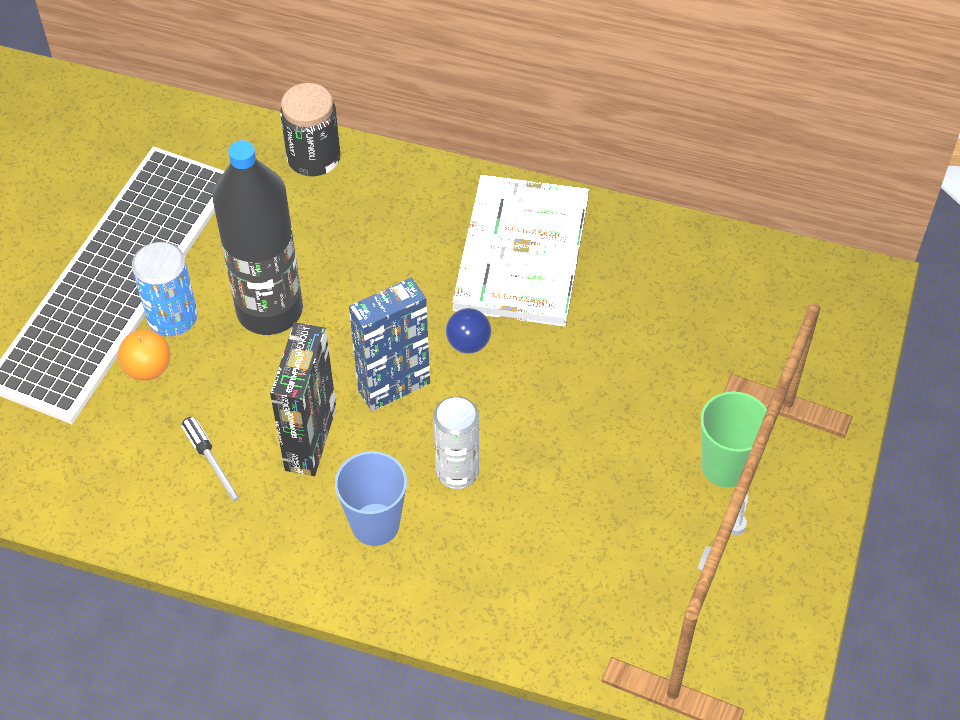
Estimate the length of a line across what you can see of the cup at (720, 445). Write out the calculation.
Actual span ≈ 11.3 cm
Edge pixels: (707, 478), (741, 393)
Span in the image = √((741 - 707)² + (478 - 393)²) = 92 px
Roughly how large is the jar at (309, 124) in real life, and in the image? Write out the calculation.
Actual span ≈ 12.9 cm
Edge pixels: (304, 83), (316, 175)
Span in the image = √((316 - 304)² + (175 - 83)²) = 93 px
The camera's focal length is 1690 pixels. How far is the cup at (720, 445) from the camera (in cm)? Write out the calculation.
Distance from the camera = focal length × actual span / span in the image = 1690 × 11.3 / 92 = 207.6 cm
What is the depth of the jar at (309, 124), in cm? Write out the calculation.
Distance from the camera = focal length × actual span / span in the image = 1690 × 12.9 / 93 = 234.4 cm
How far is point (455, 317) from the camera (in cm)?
214.0
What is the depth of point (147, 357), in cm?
210.5
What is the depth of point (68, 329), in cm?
217.3
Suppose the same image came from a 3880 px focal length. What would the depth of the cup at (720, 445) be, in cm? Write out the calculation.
Distance from the camera = focal length × actual span / span in the image = 3880 × 11.3 / 92 = 476.6 cm
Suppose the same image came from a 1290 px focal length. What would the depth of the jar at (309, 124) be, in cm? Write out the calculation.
Distance from the camera = focal length × actual span / span in the image = 1290 × 12.9 / 93 = 178.9 cm
